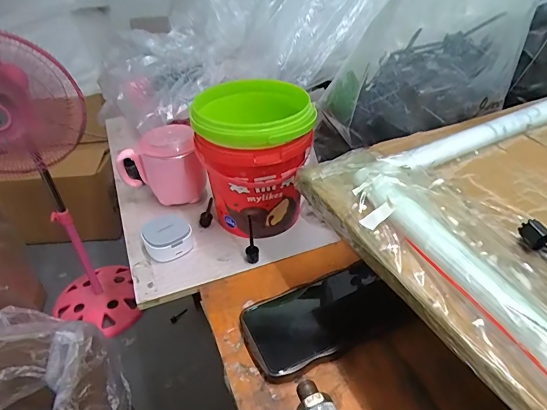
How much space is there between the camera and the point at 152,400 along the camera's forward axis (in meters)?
1.074

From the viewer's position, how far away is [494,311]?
0.697 ft

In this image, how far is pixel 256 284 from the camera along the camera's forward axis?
42.3 cm

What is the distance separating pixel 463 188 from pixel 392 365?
162 mm

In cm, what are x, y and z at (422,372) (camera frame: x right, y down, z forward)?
(12.6, 14.1, 33.6)

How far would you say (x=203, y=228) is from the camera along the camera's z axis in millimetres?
500

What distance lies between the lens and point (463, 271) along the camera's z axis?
0.774ft

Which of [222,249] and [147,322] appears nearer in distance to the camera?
[222,249]

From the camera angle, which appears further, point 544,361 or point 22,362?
point 22,362

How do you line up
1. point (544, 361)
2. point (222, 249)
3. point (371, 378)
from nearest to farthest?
point (544, 361)
point (371, 378)
point (222, 249)

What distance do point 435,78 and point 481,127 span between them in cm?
10.2

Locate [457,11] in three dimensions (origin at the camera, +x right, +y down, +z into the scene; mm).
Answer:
(239, -251, 517)

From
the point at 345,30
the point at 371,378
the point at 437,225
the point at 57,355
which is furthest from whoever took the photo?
the point at 57,355

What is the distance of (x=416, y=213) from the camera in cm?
27.4

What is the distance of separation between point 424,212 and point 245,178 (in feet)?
0.667

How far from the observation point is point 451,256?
24.5 centimetres

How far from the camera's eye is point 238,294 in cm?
41.4

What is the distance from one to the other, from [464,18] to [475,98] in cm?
18.1

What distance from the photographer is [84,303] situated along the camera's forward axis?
1.266m

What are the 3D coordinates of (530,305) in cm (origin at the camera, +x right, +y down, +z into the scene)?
(13.4, 5.3, 20.8)

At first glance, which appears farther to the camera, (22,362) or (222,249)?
(22,362)

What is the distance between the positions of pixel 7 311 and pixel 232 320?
63.2 centimetres
